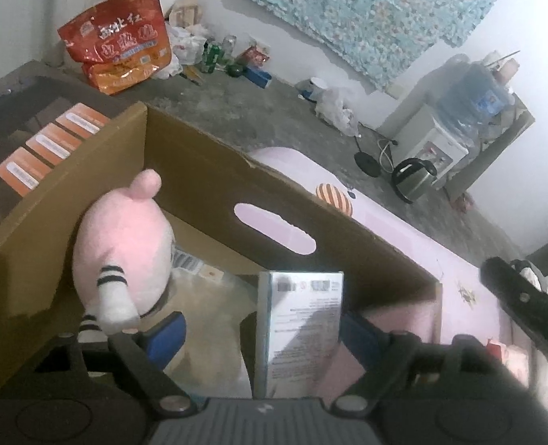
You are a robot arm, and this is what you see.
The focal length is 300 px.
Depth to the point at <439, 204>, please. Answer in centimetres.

Approximately 150.6 cm.

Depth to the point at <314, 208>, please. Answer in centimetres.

Approximately 21.9 cm.

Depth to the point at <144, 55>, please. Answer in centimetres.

Approximately 98.2 cm.

